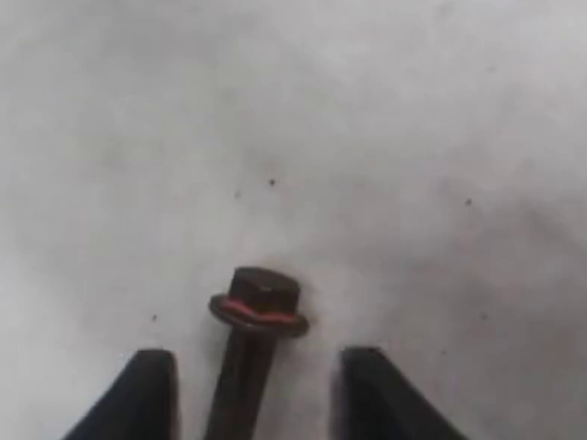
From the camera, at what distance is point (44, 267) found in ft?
0.513

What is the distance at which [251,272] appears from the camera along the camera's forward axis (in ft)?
0.484

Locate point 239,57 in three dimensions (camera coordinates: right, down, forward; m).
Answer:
(-0.011, -0.034, 0.151)

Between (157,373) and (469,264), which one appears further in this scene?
(469,264)

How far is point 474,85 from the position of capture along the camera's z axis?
0.483 ft

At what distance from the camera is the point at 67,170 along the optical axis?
0.155 metres

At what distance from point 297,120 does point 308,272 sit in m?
0.032

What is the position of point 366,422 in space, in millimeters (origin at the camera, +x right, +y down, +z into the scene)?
(10, 27, 100)

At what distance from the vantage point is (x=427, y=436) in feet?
0.294

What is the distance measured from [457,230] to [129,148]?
2.76 inches

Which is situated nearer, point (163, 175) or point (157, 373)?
point (157, 373)

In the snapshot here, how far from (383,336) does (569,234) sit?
4.2 centimetres

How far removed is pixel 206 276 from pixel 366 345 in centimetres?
3.6

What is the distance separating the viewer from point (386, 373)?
0.106 m

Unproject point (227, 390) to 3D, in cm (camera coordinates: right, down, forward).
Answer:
(-1.3, 3.3, 14.3)

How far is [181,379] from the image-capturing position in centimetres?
15.5

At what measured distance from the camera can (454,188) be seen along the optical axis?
0.148 meters

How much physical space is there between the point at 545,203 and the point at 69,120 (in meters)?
0.100

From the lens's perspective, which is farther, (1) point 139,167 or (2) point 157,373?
(1) point 139,167

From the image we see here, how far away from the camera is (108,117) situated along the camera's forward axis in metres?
0.154

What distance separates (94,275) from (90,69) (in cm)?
4.4
